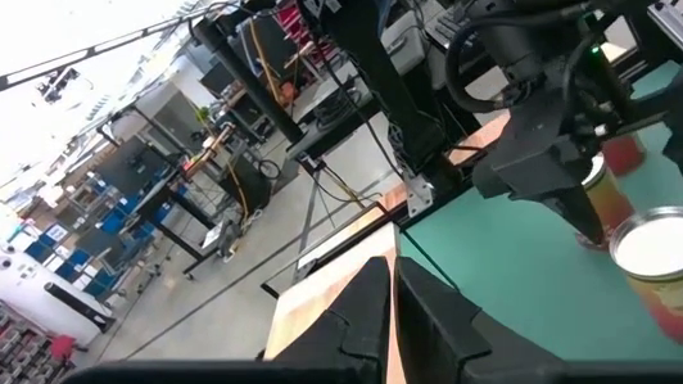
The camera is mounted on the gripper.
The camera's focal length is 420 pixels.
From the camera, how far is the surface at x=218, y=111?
Depth: 199.2 inches.
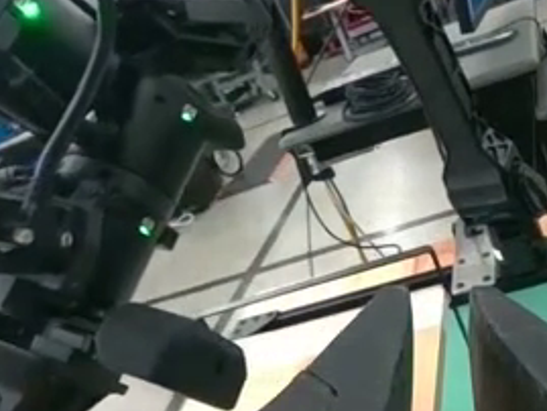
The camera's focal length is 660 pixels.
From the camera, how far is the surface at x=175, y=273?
Depth: 148.8 inches.
